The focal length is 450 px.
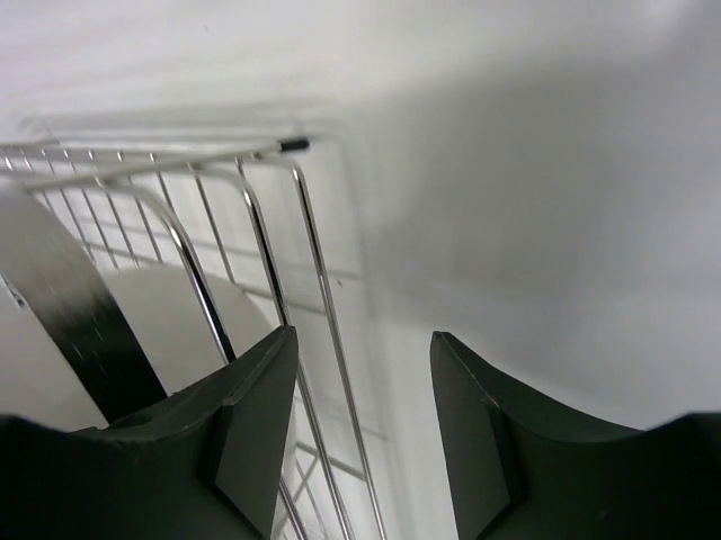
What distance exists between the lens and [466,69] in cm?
12.6

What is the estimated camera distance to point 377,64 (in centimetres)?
14.1

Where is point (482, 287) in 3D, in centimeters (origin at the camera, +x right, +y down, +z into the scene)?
(4.1, 0.4, 16.0)

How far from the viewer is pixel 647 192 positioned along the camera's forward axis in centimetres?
11.6

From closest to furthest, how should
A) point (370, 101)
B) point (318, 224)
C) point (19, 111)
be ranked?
point (370, 101) → point (318, 224) → point (19, 111)

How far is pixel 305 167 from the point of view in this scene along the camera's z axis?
180mm

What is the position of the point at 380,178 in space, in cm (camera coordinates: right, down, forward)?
(0.4, -3.6, 16.2)

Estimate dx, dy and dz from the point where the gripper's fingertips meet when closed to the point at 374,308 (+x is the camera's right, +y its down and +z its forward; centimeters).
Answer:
(0.5, -0.7, 5.1)

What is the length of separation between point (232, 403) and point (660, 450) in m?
0.069

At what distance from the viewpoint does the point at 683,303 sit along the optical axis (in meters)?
0.124

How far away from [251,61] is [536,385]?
0.165 metres

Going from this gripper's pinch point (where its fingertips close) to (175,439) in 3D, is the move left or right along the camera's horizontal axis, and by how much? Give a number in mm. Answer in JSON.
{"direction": "left", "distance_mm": 22}

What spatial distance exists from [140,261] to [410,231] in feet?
0.691

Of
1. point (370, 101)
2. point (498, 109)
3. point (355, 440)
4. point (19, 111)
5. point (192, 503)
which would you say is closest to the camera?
point (192, 503)

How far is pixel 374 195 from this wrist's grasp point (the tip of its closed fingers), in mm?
55

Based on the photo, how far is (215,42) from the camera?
174 millimetres

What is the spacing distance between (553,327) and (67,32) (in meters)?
0.276

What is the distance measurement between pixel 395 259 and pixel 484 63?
0.259ft

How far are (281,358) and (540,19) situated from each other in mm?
111

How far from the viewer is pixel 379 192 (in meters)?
0.166

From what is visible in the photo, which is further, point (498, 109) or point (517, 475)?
point (498, 109)

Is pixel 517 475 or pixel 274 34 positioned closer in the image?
pixel 517 475

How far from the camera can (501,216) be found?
0.142 metres

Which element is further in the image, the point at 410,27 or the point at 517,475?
the point at 410,27

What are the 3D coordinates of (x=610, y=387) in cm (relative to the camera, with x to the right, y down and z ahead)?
(8.3, 3.8, 15.1)

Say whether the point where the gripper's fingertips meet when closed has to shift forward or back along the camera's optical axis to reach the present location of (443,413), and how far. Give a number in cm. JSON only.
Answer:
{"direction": "back", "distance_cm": 2.9}

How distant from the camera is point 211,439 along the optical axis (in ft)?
0.224
